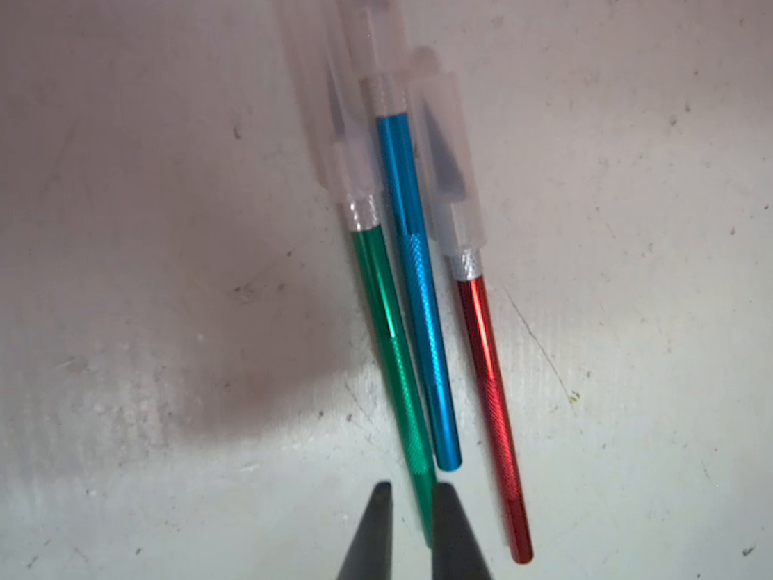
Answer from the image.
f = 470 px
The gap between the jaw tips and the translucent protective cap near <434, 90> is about 3.4in.
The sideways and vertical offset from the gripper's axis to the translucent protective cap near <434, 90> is 0.2in to the right and 2.7in up.
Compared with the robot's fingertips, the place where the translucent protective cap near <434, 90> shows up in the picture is higher.
